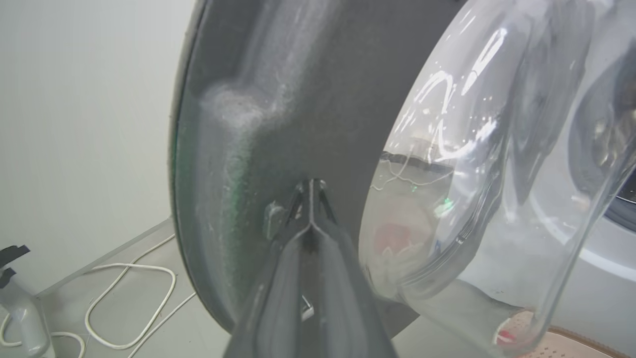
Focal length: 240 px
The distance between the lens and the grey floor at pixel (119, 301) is 68.4 centimeters.
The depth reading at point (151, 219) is 90.0 centimeters.
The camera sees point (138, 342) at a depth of 57.1 centimeters.
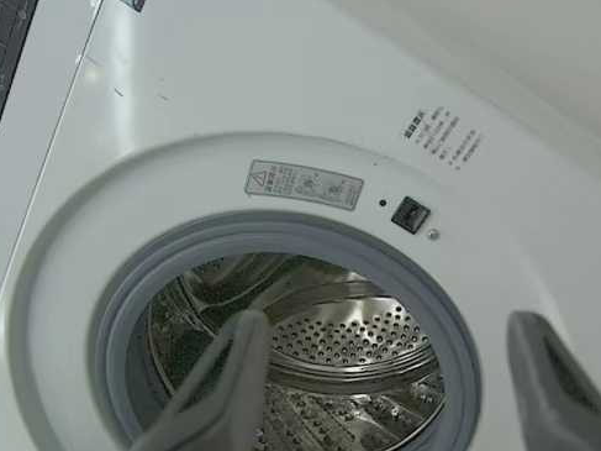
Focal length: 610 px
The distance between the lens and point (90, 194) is 46.9 centimeters.
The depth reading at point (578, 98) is 92.4 centimeters.
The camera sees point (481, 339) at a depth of 47.1 centimeters.
